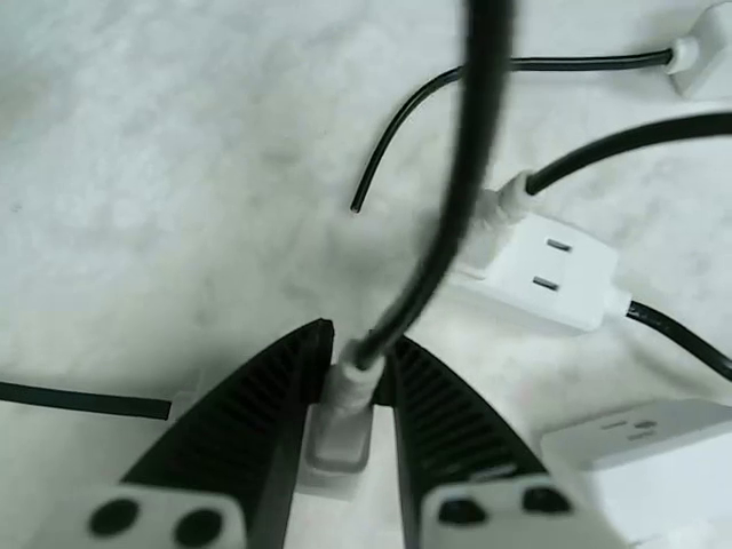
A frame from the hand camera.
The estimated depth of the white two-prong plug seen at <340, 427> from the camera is 0.120m.
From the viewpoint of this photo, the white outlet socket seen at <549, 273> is 0.141m away.
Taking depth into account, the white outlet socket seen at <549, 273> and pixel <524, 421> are 0.043m apart.
